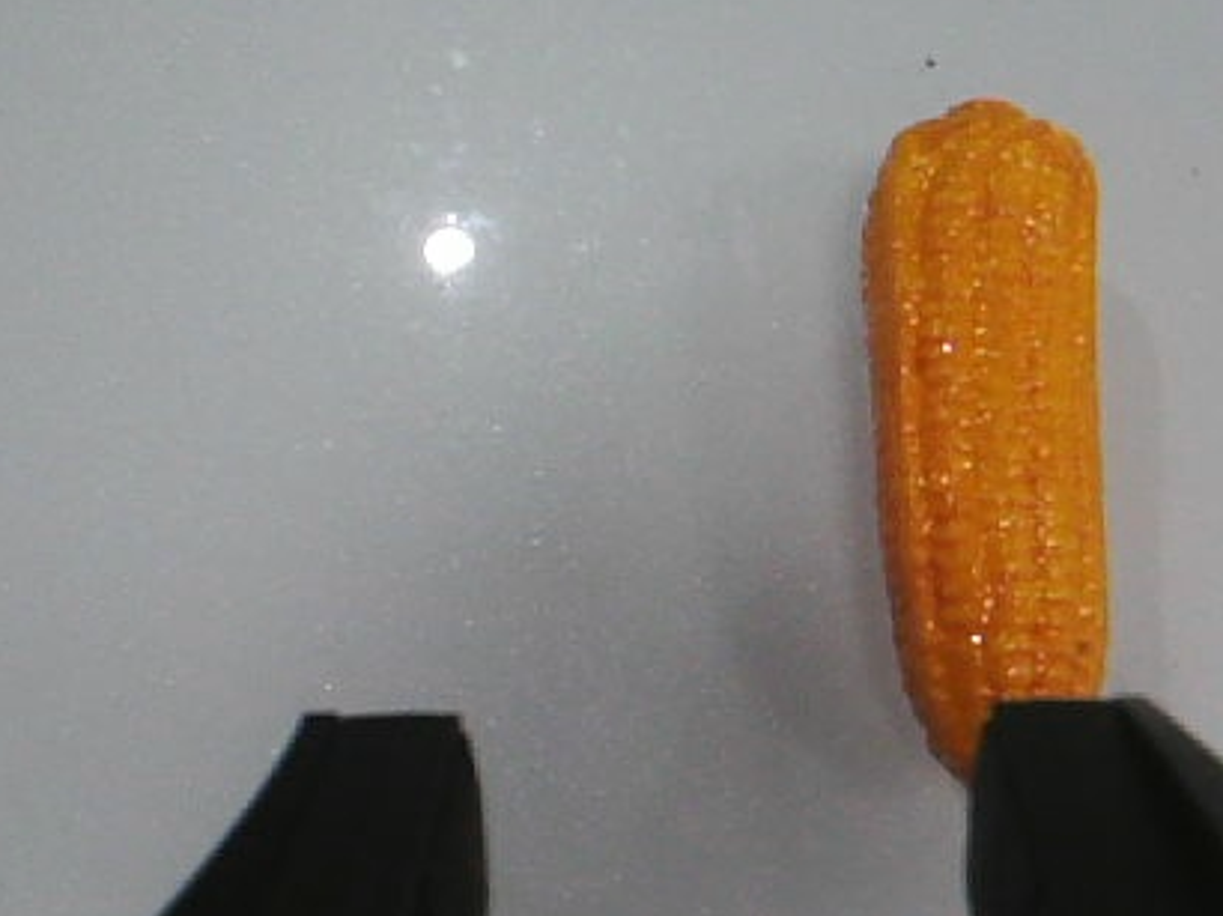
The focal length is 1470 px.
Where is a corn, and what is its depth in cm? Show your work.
Pixel: (982, 222)
Edge pixels: (878, 440), (1099, 435)
Size in pixels = √((1099 − 878)² + (440 − 435)²) = 221 px
Real size ≈ 4.0 cm
Depth = focal length × real size ÷ size in pixels = 1470 × 4.0 ÷ 221 = 26.6 cm
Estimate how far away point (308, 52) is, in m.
0.36
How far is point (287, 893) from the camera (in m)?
0.09
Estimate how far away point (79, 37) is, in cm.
37.3
